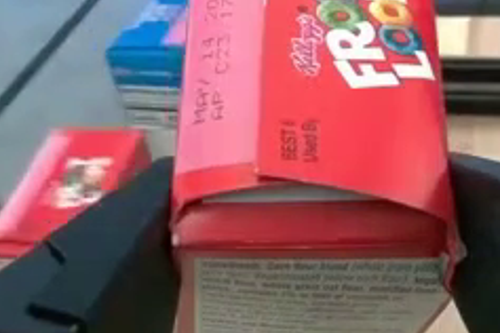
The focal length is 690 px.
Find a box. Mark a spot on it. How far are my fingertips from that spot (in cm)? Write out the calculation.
Where the fingertips would meet: at (306, 188), depth ≈ 11.0 cm
Box: at (313, 220), depth ≈ 9.4 cm
Ahead = object depth − fingertip depth = 9.4 − 11.0 = -1.6 cm
Right of the fingertips ≈ 0.0 cm
Down from the fingertips ≈ 0.2 cm
Distance = √(ahead² + right² + down²) = √((-1.6)² + 0.0² + 0.2²) = 1.6 cm
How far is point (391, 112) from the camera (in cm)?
10.0
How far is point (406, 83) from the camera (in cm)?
10.4
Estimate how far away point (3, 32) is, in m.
2.976
